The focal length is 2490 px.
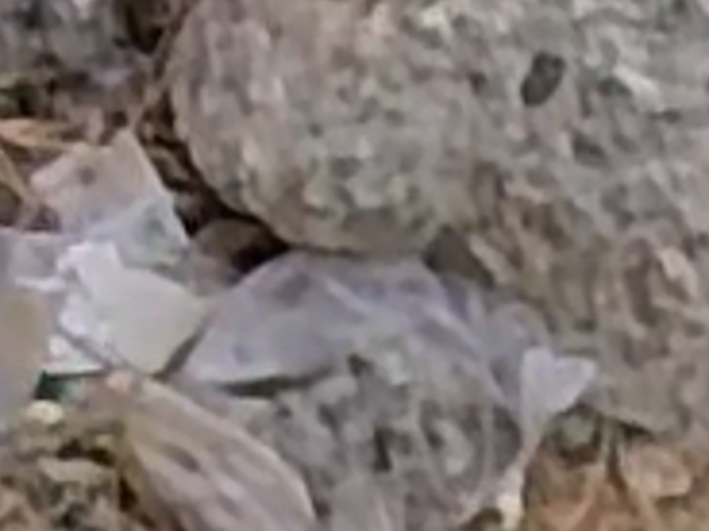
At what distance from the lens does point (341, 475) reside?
1047mm

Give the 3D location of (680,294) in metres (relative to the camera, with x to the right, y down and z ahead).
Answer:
(0.136, 0.012, 1.075)

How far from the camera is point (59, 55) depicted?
1191 mm

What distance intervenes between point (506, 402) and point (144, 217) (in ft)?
0.688

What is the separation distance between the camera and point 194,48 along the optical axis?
120.0 centimetres

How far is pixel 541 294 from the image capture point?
1.096m

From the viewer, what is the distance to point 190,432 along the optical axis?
3.462ft

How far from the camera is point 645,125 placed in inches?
41.47

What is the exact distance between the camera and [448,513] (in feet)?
3.486

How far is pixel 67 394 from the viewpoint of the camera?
109.3cm

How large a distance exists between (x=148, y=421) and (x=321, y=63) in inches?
7.16

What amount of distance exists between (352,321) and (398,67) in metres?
0.117

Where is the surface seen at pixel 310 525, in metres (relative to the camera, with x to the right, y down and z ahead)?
(-0.019, 0.107, 1.036)

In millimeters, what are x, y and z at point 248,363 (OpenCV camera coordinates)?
(-47, 43, 1105)

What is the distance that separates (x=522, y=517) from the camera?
3.565 feet
